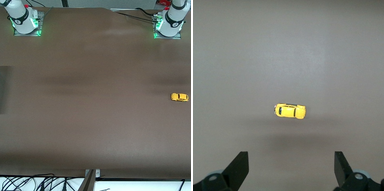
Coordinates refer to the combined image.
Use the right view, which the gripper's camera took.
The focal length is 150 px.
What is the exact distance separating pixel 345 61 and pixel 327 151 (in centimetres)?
33.1

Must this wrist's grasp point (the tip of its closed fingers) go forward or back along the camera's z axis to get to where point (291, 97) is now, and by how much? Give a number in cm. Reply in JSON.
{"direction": "forward", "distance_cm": 38.8}

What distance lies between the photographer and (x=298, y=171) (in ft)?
1.859

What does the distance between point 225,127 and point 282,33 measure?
15.29 inches

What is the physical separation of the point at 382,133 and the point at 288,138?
1.136 ft

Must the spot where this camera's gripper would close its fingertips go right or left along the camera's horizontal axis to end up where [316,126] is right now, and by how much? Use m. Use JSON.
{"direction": "right", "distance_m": 0.100}

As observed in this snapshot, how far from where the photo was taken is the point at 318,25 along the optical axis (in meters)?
0.529

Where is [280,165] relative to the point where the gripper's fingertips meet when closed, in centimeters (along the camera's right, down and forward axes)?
(-3.3, 19.4, 40.6)

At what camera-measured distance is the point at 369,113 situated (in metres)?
0.535

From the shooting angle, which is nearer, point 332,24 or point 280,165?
point 332,24

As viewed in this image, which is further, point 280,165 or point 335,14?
point 280,165

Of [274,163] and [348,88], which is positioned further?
[274,163]

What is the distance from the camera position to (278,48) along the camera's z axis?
1.783 ft

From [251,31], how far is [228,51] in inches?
4.21

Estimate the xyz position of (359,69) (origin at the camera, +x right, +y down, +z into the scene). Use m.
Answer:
(0.252, -0.093, 0.528)

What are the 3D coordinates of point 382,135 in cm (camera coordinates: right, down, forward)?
(34.5, 14.8, 53.7)

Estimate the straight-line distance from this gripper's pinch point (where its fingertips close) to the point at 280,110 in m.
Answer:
0.363

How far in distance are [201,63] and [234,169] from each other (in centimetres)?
53.9

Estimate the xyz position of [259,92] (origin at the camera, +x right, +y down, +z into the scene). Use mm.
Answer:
(-101, -12, 558)

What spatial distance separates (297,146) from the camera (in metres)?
0.561

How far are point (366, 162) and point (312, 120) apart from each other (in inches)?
10.17

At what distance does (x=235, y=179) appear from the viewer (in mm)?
128

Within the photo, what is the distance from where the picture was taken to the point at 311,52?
1.760 feet

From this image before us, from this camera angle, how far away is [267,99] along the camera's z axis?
55.8 centimetres

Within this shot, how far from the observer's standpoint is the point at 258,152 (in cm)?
57.2
